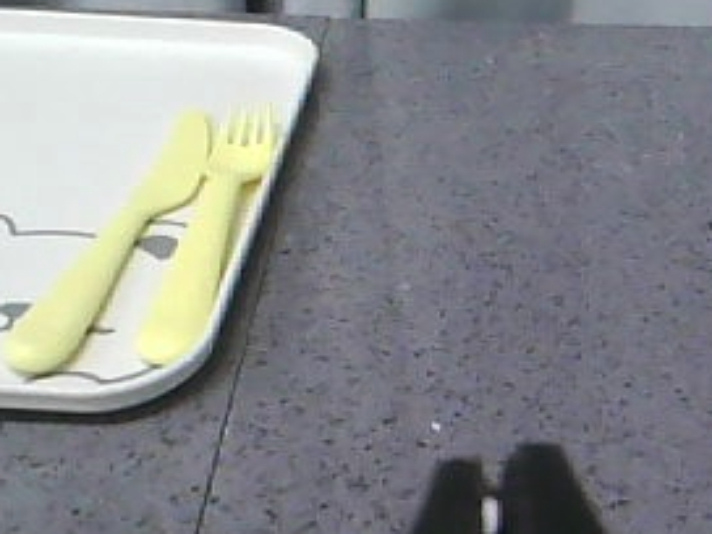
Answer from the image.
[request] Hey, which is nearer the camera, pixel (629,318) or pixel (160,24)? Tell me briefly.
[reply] Pixel (629,318) sits closer.
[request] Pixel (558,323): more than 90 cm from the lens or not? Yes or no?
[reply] No.
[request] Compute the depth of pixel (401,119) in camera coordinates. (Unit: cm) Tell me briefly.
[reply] I'd say 56.4 cm.
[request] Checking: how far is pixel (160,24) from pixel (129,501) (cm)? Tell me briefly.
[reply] roughly 29.8 cm
